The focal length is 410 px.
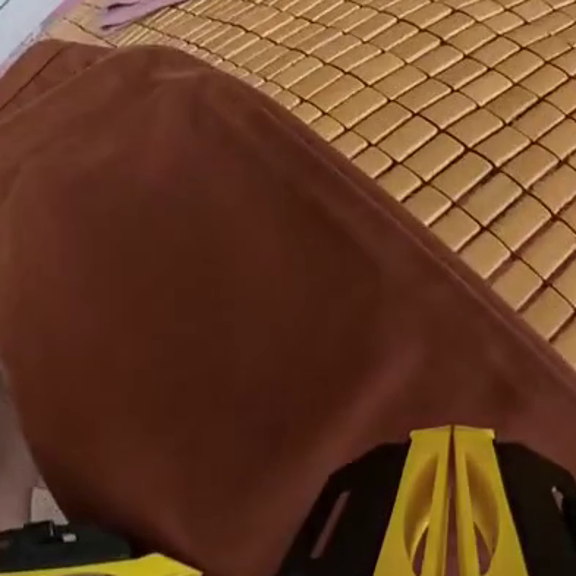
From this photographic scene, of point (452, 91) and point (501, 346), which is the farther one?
point (452, 91)

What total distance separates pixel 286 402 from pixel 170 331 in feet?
0.337

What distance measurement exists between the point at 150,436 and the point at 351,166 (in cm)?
22.9

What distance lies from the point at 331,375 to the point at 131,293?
175 millimetres

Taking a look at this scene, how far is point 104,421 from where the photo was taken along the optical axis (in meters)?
0.293

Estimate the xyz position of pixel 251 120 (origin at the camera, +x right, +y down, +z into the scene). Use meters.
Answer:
(-0.038, -0.140, 0.356)

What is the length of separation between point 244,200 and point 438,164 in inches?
5.57

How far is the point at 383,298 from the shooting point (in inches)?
10.01

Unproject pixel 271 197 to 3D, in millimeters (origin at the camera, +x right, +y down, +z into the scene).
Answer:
(-14, -66, 314)

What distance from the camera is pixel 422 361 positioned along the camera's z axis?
0.230m

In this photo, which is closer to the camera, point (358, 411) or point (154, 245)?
point (358, 411)

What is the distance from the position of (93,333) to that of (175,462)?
130 mm

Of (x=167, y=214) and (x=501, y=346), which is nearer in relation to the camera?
(x=501, y=346)

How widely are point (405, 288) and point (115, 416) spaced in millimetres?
221

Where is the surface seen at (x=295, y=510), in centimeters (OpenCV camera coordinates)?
(-0.2, 12.7, 22.0)

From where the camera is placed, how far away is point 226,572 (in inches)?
8.71

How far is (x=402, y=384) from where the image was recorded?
8.98 inches

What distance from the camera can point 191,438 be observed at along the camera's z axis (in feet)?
0.857

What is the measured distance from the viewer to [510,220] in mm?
253

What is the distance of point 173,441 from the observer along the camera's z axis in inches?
10.44

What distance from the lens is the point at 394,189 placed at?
288 mm
